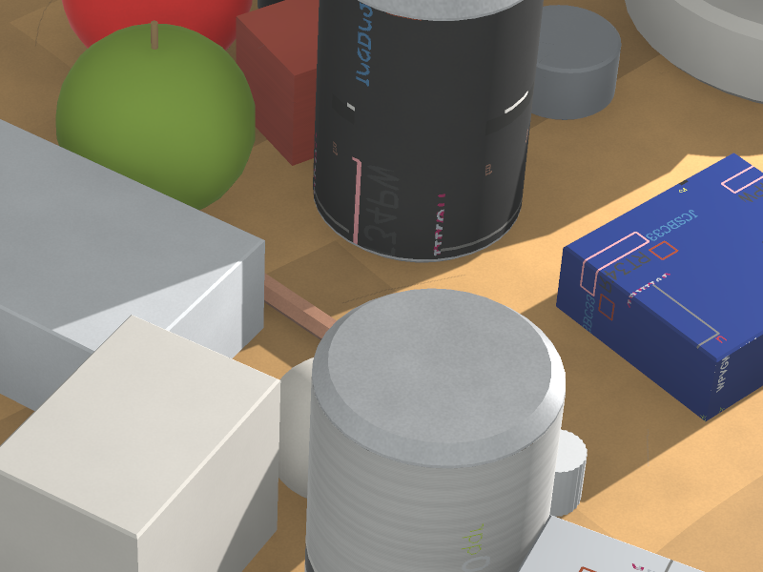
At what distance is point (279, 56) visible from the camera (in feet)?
2.870

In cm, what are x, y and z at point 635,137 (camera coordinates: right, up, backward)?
(9.4, 5.5, -91.5)

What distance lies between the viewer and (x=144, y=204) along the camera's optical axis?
31.97 inches

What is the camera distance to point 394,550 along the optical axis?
644mm

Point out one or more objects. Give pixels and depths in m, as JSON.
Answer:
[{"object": "box", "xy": [680, 286], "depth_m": 0.812}]

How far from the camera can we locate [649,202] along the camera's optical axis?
84.3 cm

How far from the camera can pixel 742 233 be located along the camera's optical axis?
2.735 ft

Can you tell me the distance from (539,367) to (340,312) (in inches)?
7.93

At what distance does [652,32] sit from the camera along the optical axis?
0.948 meters

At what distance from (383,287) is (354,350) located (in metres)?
0.203

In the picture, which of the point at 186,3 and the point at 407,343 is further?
the point at 186,3

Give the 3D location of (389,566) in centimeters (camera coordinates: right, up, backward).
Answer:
(0.2, -7.3, -64.9)

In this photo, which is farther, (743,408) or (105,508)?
(743,408)

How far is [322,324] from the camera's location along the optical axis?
2.692 ft

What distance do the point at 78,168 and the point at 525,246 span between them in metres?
0.158

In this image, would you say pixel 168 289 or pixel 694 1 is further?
pixel 694 1

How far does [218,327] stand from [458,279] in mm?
96

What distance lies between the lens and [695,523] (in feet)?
2.531
